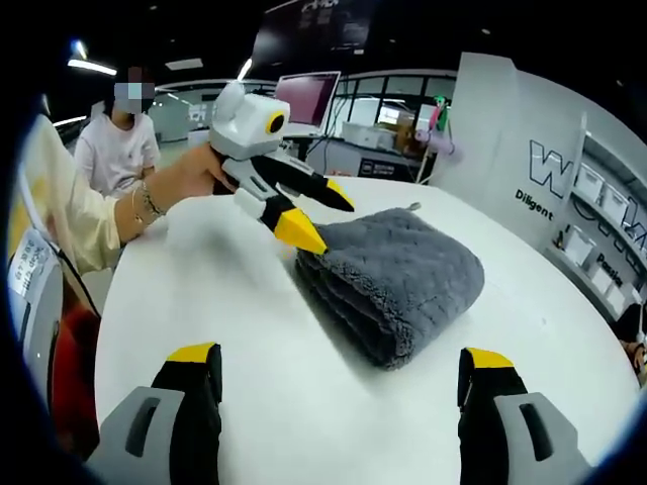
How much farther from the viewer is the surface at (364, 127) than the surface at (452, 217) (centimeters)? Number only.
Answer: 133
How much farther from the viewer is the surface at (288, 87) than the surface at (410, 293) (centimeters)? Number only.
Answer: 52
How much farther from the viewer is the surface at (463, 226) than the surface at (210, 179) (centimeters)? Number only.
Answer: 34
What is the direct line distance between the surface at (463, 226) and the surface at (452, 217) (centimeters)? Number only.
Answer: 6
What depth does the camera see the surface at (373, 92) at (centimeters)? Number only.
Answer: 358
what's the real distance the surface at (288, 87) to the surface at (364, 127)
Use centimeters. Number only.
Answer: 148
